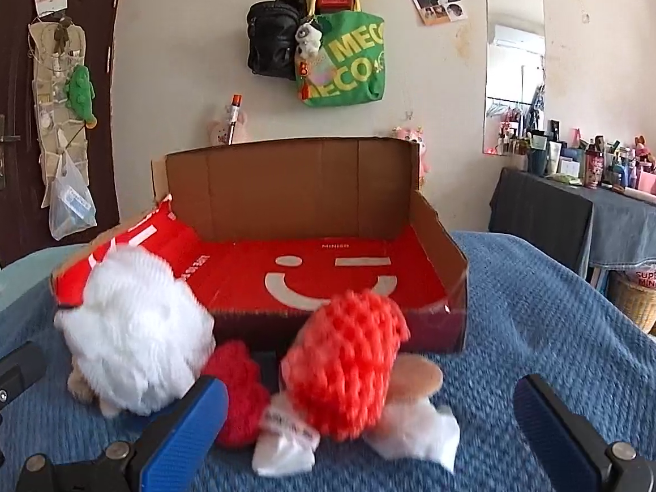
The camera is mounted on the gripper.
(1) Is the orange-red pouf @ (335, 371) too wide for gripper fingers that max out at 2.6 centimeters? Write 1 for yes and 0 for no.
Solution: 1
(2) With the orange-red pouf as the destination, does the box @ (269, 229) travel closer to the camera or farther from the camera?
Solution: closer
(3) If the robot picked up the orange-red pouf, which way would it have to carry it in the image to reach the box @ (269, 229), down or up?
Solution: up
